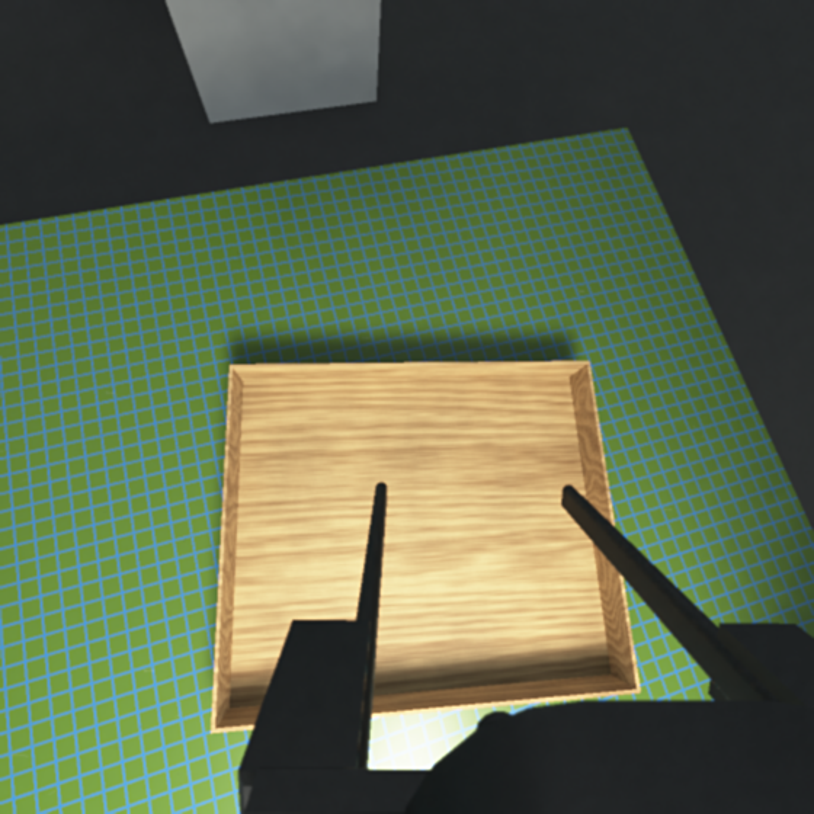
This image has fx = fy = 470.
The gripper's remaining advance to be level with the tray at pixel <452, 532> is 6.8 in.
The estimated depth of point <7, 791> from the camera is 11.5 in.
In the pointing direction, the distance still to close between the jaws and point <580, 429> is 8.3 in.
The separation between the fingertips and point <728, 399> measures 14.3 in.
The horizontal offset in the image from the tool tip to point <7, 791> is 10.8 in to the left.
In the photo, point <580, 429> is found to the right of the gripper.
